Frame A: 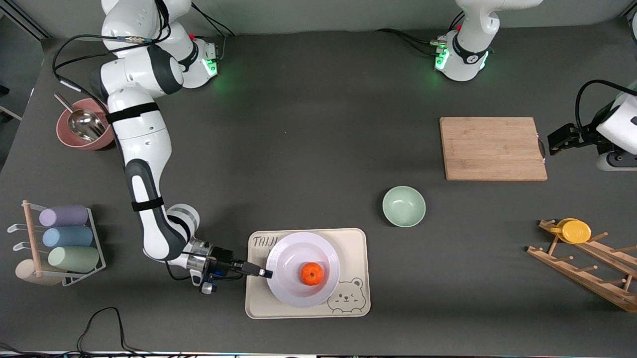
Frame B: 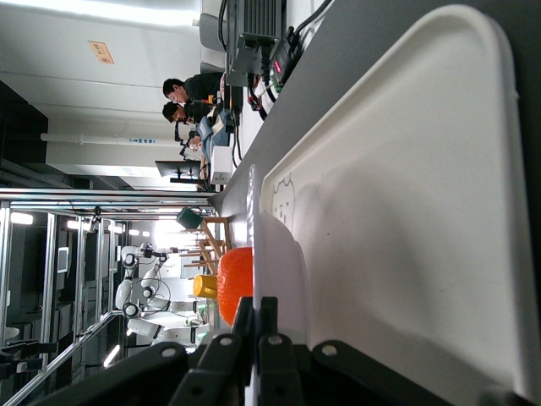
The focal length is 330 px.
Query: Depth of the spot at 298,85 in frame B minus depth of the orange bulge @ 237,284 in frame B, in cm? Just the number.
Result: 12.0
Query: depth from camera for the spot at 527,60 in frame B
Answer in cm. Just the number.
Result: 10.0
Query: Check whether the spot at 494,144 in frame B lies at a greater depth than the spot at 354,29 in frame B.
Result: Nope.
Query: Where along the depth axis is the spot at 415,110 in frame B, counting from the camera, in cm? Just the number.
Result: 15.0
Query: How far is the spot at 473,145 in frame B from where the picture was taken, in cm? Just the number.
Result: 11.7
